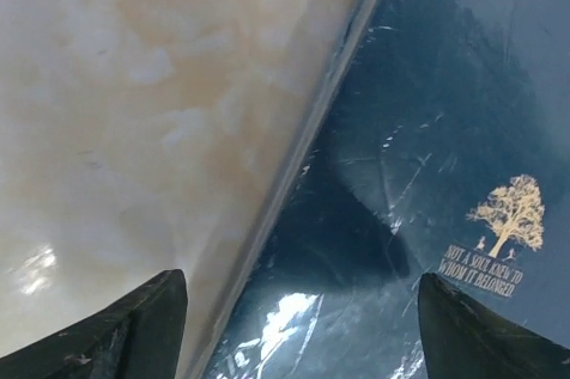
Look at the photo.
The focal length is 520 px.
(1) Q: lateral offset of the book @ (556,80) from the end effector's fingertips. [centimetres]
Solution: right: 7.9cm
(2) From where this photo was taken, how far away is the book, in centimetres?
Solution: 15.7cm
